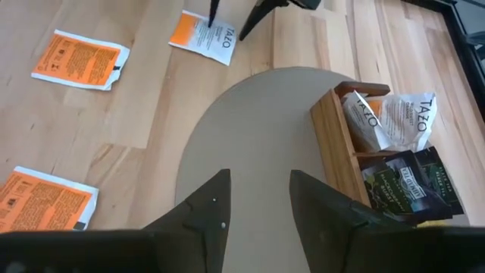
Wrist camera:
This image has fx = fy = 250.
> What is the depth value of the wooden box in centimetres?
26.8
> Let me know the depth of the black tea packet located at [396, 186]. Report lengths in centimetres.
23.4
